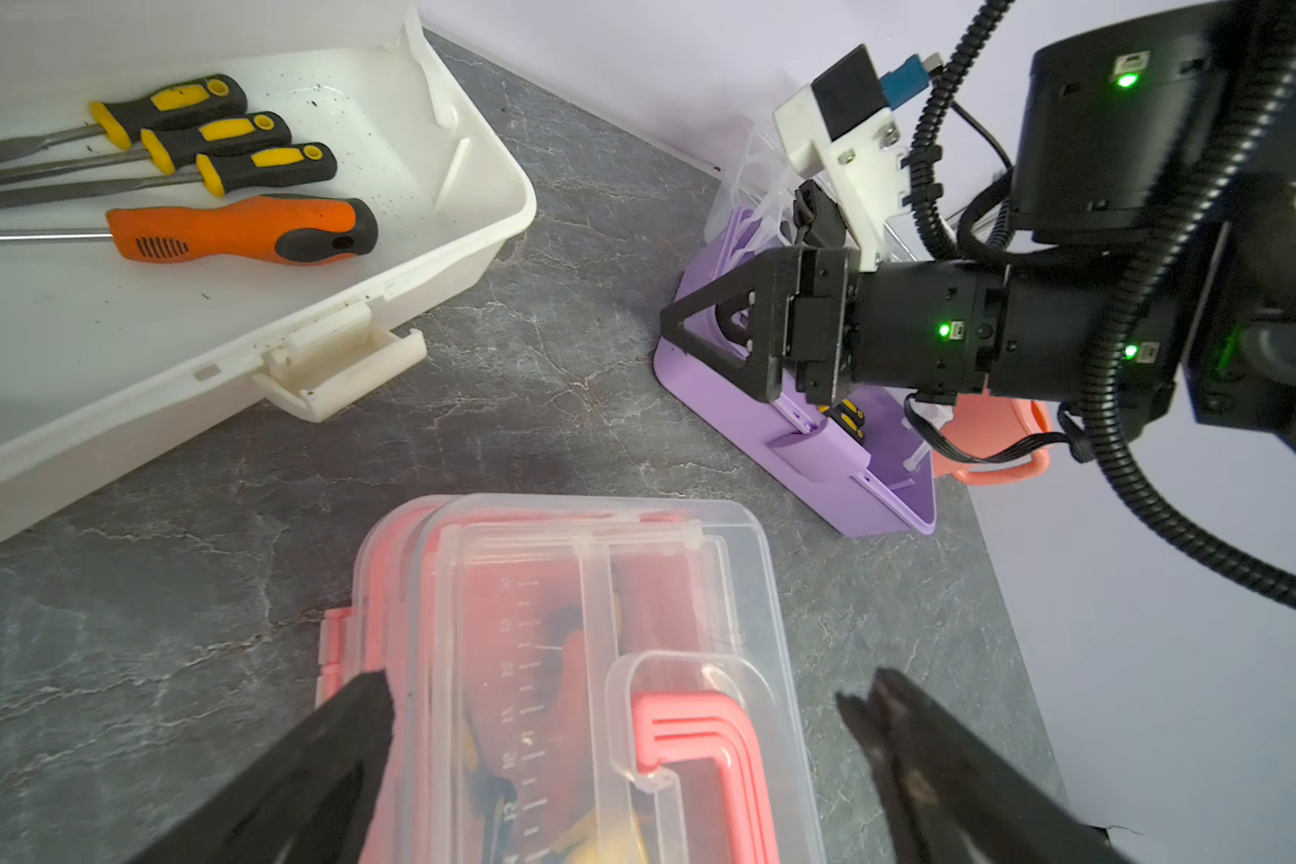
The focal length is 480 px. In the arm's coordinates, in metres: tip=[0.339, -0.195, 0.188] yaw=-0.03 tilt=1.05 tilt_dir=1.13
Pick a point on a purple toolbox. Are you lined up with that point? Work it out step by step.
Purple toolbox: at (852, 481)
Spot straight below the gripper: (404, 687)
Gap right in the picture ≈ 0.289 m
Gap up in the picture ≈ 0.130 m
Picture right, in the arm's axes = (cos(yaw), sin(yaw)) = (cos(-0.03), sin(-0.03)) = (1.000, -0.030)
Picture up, in the arm's axes = (-sin(yaw), cos(yaw)) = (0.030, 1.000)
Move = gap right × picture right + gap up × picture up = 0.289 × (1.000, -0.030) + 0.130 × (0.030, 1.000) = (0.293, 0.121) m
Target = tip + move = (0.339, -0.195) + (0.293, 0.121) = (0.632, -0.074) m
Distance to move = √(0.293² + 0.121²) = 0.317 m
Lined up (within 0.02 m)? 0.317 ≥ 0.02, so no
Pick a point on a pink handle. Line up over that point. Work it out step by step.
Pink handle: at (690, 727)
Spot straight below the gripper: (404, 687)
Gap right in the picture ≈ 0.065 m
Gap up in the picture ≈ -0.011 m
Picture right, in the arm's axes = (cos(yaw), sin(yaw)) = (cos(-0.03), sin(-0.03)) = (1.000, -0.030)
Picture up, in the arm's axes = (-sin(yaw), cos(yaw)) = (0.030, 1.000)
Move = gap right × picture right + gap up × picture up = 0.065 × (1.000, -0.030) + (-0.011) × (0.030, 1.000) = (0.065, -0.013) m
Target = tip + move = (0.339, -0.195) + (0.065, -0.013) = (0.404, -0.208) m
Distance to move = √(0.065² + (-0.013)²) = 0.066 m
Lined up before moving (within 0.02 m)? 0.066 ≥ 0.02, so no
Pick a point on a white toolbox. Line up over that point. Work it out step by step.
White toolbox: at (89, 355)
Spot straight below the gripper: (404, 687)
Gap right in the picture ≈ -0.143 m
Gap up in the picture ≈ 0.114 m
Picture right, in the arm's axes = (cos(yaw), sin(yaw)) = (cos(-0.03), sin(-0.03)) = (1.000, -0.030)
Picture up, in the arm's axes = (-sin(yaw), cos(yaw)) = (0.030, 1.000)
Move = gap right × picture right + gap up × picture up = -0.143 × (1.000, -0.030) + 0.114 × (0.030, 1.000) = (-0.140, 0.118) m
Target = tip + move = (0.339, -0.195) + (-0.140, 0.118) = (0.199, -0.077) m
Distance to move = √((-0.140)² + 0.118²) = 0.183 m
Lined up before moving (within 0.02 m)? 0.183 ≥ 0.02, so no
